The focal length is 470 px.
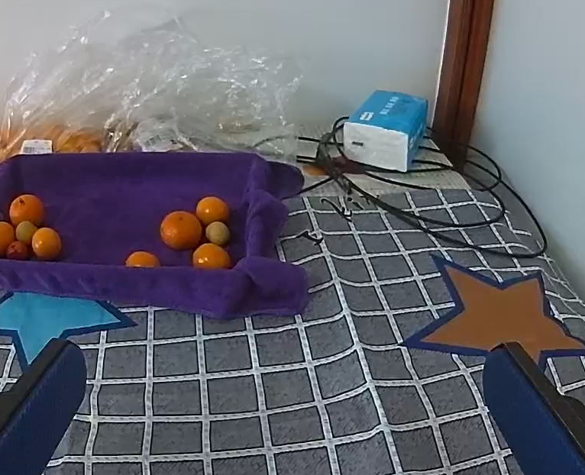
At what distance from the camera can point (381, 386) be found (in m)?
0.34

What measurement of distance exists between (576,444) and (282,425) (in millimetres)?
277

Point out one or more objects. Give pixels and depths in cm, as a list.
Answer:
- purple towel [122, 178]: 54.9 cm

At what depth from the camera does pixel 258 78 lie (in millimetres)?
568

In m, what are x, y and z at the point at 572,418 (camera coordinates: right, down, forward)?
(0.054, 0.036, 0.075)

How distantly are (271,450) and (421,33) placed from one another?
634 mm

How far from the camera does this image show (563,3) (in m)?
0.45

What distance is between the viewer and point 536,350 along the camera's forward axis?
0.37 meters

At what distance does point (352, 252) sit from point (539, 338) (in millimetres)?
203

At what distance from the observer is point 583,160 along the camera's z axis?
1.542ft

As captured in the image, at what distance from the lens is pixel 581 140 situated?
0.47 meters

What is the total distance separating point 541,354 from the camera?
0.36m

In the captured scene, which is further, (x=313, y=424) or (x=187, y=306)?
(x=187, y=306)

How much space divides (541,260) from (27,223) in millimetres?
578

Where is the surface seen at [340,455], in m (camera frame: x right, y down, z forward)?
(0.033, 0.151, 0.300)

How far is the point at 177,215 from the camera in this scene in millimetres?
458

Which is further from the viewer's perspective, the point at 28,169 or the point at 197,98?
the point at 197,98

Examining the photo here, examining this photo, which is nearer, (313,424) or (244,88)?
(313,424)
